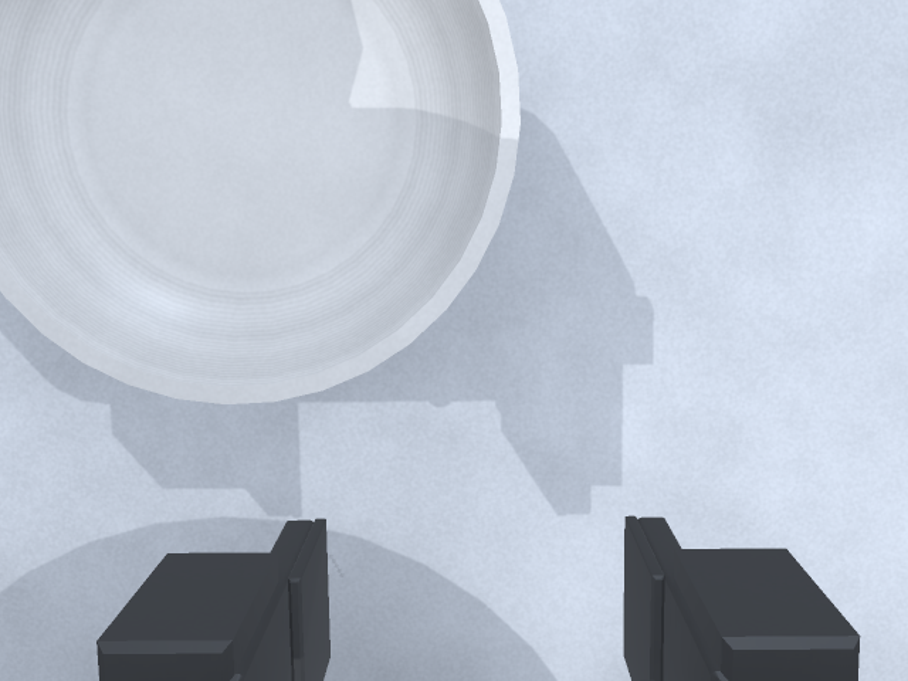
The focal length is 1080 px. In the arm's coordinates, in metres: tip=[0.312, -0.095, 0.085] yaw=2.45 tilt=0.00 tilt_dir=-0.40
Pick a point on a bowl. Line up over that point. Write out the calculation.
Bowl: pixel (227, 176)
Where the gripper would land: (475, 519)
Offset right in the picture ~ -0.043 m
Offset up in the picture ~ 0.063 m
Picture right, in the arm's axes = (cos(yaw), sin(yaw)) = (cos(2.45), sin(2.45)) = (-0.770, 0.638)
Picture up, in the arm's axes = (-sin(yaw), cos(yaw)) = (-0.638, -0.770)
Move = offset right * picture right + offset up * picture up = -0.043 * (-0.770, 0.638) + 0.063 * (-0.638, -0.770) = (-0.007, -0.076) m
Target = tip + move = (0.312, -0.095) + (-0.007, -0.076) = (0.305, -0.171) m
Distance to move = sqrt((-0.007)**2 + (-0.076)**2) = 0.076 m
Already lined up (within 0.02 m)? 0.076 >= 0.02, so no
